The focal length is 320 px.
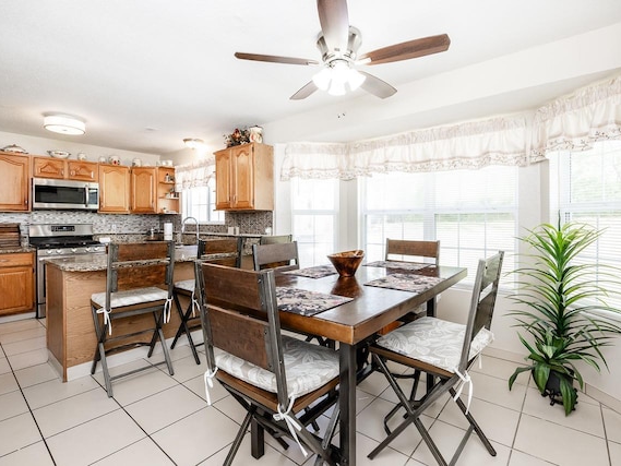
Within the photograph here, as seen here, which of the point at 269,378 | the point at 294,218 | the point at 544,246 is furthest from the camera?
the point at 294,218

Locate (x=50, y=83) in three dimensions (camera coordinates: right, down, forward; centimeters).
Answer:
(-224, -129, 280)

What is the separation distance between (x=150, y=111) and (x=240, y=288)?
3172 millimetres

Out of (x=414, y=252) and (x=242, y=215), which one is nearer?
(x=414, y=252)

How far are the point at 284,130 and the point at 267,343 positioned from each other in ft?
10.2

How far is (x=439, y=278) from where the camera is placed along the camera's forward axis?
74.4 inches

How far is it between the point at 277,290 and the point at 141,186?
177 inches

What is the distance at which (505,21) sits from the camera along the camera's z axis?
1.88 metres

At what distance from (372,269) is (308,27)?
1.67 meters

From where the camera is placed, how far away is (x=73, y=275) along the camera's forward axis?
2386 millimetres

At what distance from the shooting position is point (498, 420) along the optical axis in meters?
1.85

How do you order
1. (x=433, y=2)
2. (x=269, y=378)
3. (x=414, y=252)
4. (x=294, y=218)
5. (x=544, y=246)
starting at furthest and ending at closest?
1. (x=294, y=218)
2. (x=414, y=252)
3. (x=544, y=246)
4. (x=433, y=2)
5. (x=269, y=378)

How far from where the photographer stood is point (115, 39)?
2150 millimetres

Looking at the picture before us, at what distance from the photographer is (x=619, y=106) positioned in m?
1.94

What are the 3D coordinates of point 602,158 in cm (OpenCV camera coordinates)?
(205, -52, 216)

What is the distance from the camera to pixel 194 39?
7.01 ft

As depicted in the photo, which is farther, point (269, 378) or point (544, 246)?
point (544, 246)

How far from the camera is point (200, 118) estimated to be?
373cm

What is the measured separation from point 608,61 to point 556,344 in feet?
5.87

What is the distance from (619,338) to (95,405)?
11.1 ft

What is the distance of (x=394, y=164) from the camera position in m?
3.28

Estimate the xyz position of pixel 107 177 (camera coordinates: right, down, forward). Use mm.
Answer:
(-3100, -850, 4934)

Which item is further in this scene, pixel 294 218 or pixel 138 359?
pixel 294 218
